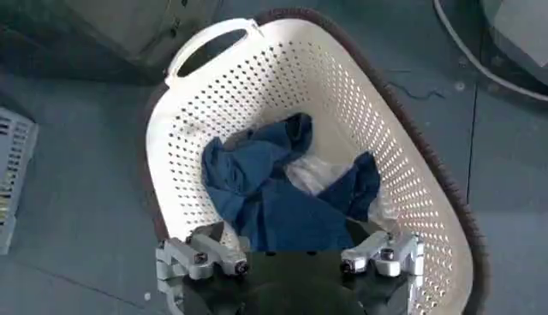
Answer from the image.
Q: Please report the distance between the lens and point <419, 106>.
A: 443 millimetres
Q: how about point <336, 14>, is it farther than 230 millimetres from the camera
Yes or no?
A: yes
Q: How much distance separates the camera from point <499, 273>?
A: 383 millimetres
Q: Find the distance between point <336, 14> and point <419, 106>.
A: 218 millimetres
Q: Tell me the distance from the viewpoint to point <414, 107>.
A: 444 millimetres
